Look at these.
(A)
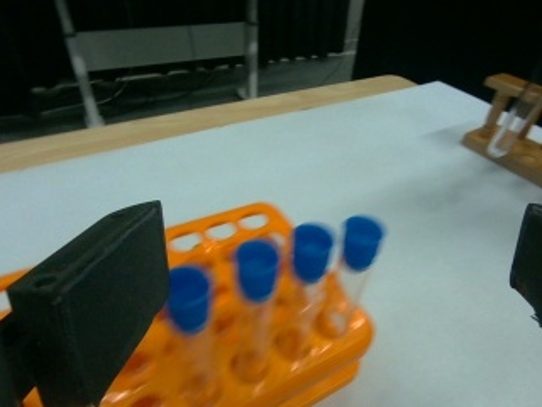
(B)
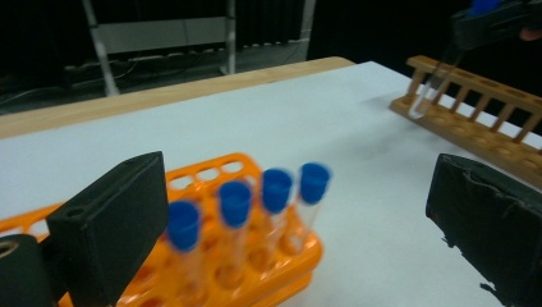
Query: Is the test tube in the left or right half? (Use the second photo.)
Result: left
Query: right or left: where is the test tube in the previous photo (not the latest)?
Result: left
